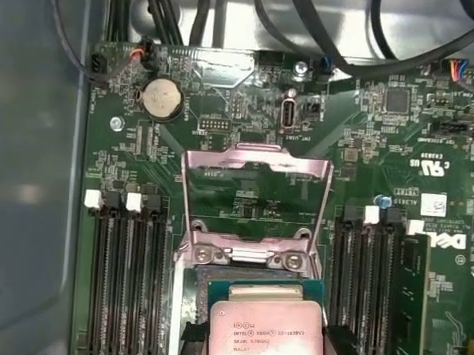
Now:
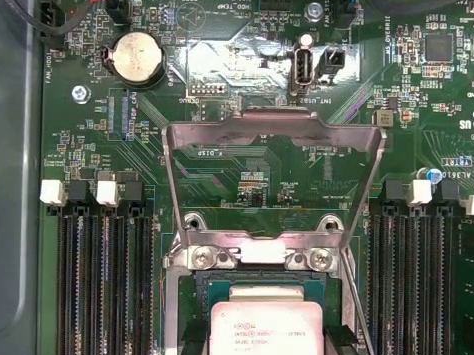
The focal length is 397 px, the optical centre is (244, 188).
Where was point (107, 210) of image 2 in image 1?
[133, 215]
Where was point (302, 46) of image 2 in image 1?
[288, 98]
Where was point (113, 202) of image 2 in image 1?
[138, 209]
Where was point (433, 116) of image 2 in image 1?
[390, 155]
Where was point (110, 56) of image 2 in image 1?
[141, 96]
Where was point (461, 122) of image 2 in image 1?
[411, 161]
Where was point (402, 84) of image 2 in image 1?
[366, 128]
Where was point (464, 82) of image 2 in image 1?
[416, 129]
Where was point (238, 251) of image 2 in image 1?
[231, 251]
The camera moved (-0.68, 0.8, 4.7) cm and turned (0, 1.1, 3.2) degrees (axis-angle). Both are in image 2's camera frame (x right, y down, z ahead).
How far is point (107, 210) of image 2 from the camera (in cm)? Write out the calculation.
Same point in image 1: (133, 215)
Lens distortion: small
Without the rotation = (133, 215) rotated by (0, -1.1, -3.2) degrees = (126, 222)
Disparity in x = 126 - 107 = 19 px
Pixels from centre = 126 - 244 = -118 px
Depth = (focal length * move right - pixels from centre * move ahead) / disparity = (397 * (-0.68) - (-118) * 4.7) / 19 = (-269.96 - (-554.6)) / 19 = 284.64 / 19 = 15.0 cm
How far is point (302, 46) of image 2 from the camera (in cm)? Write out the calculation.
Same point in image 1: (288, 98)
Lens distortion: small
Without the rotation = (288, 98) rotated by (0, -1.1, -3.2) degrees = (275, 96)
Disparity in y = 96 - 46 = 50 px
Pixels from centre = 96 - 188 = -92 px
Depth = (focal length * move down - pixels from centre * move ahead) / disparity = (397 * 0.8 - (-92) * 4.7) / 50 = (317.6 - (-432.4)) / 50 = 750 / 50 = 15.0 cm
